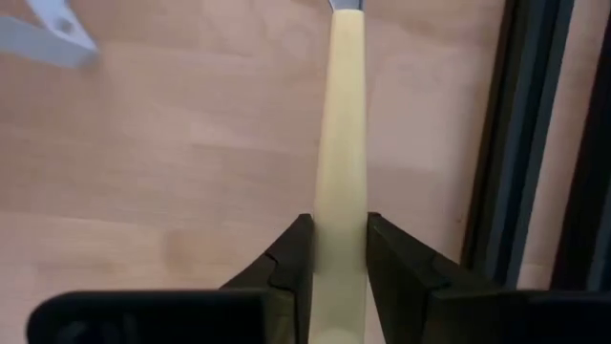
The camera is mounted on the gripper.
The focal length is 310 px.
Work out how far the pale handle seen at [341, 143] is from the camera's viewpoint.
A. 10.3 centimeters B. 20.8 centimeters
A.

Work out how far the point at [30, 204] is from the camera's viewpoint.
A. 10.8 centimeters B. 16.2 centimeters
B.

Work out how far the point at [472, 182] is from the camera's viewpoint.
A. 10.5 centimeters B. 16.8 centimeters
B.

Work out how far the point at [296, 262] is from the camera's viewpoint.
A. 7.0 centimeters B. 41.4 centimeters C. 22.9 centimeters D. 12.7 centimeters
A.

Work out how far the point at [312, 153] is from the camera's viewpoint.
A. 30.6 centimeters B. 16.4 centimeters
B.

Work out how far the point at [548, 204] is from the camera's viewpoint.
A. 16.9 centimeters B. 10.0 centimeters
A.

